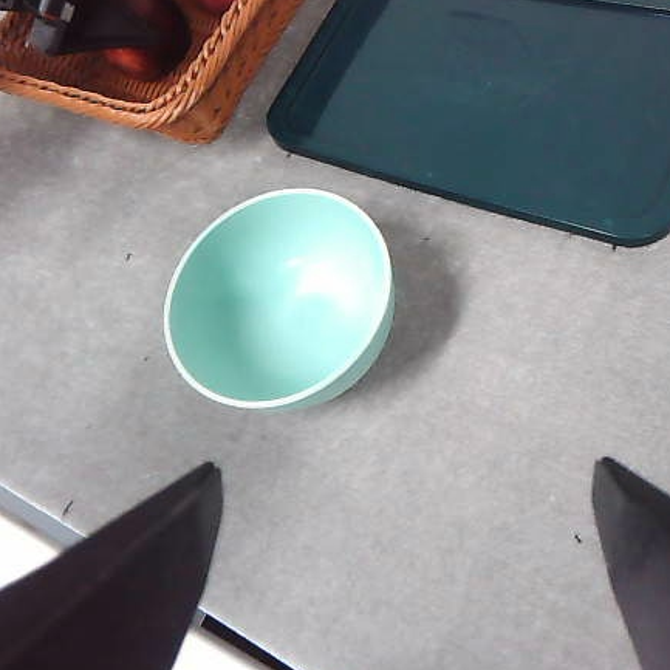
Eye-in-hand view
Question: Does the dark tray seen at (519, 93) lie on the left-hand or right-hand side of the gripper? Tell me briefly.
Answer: In this image, the dark tray seen at (519, 93) sits on the gripper's right.

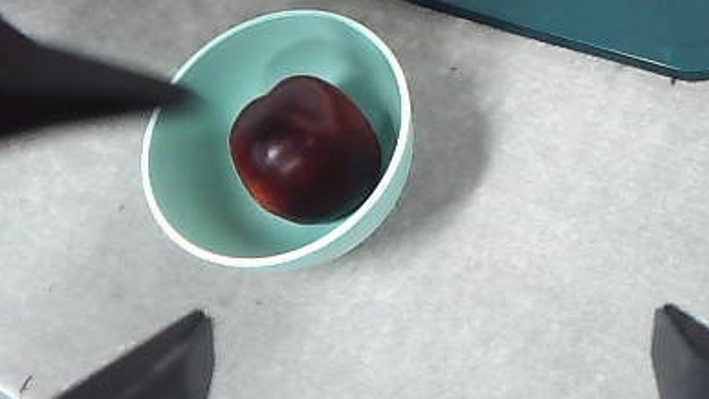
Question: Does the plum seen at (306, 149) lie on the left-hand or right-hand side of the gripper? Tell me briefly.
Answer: In this image, the plum seen at (306, 149) sits on the gripper's left.

